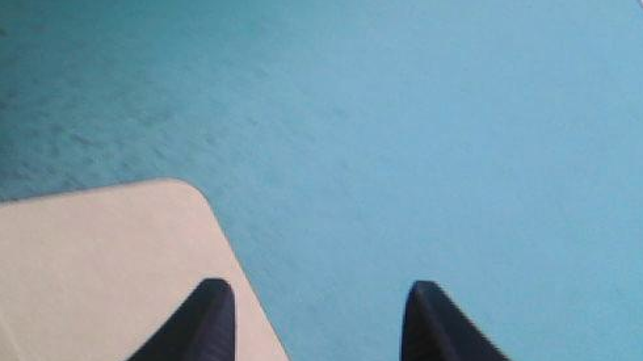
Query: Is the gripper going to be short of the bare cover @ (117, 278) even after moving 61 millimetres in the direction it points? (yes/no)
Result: yes
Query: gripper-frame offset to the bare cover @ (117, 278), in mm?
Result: 88 millimetres left, then 80 millimetres down, then 147 millimetres forward
